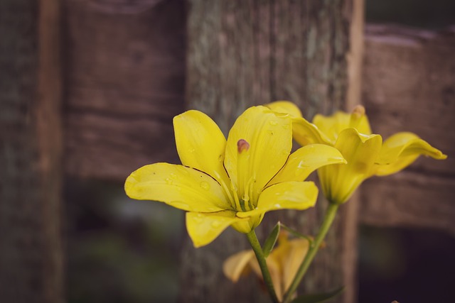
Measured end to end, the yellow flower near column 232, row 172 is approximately 12 centimeters.
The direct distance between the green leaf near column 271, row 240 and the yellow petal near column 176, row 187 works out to 6 centimeters.
